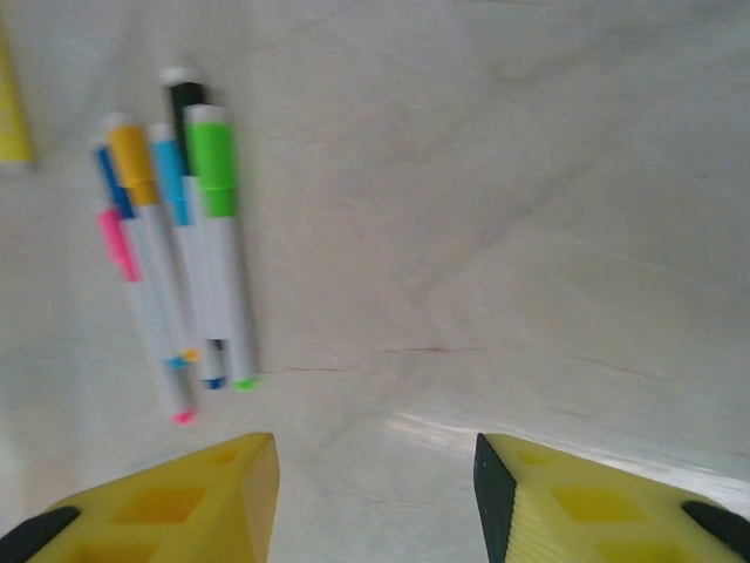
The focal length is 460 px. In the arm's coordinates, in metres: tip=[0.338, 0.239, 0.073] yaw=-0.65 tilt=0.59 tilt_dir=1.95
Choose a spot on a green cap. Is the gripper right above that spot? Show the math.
Green cap: pixel (209, 134)
Spot straight below the gripper: (472, 365)
Offset right in the picture: about -0.097 m
Offset up in the picture: about 0.077 m
Picture right, in the arm's axes = (cos(yaw), sin(yaw)) = (cos(-0.65), sin(-0.65)) = (0.796, -0.605)
Picture up, in the arm's axes = (-sin(yaw), cos(yaw)) = (0.605, 0.796)
Move = offset right * picture right + offset up * picture up = -0.097 * (0.796, -0.605) + 0.077 * (0.605, 0.796) = (-0.031, 0.120) m
Goal = tip + move = (0.338, 0.239) + (-0.031, 0.120) = (0.307, 0.359) m
Length of the move = sqrt((-0.031)^2 + 0.120^2) = 0.124 m
Lined up (within 0.02 m)? 0.124 >= 0.02, so no
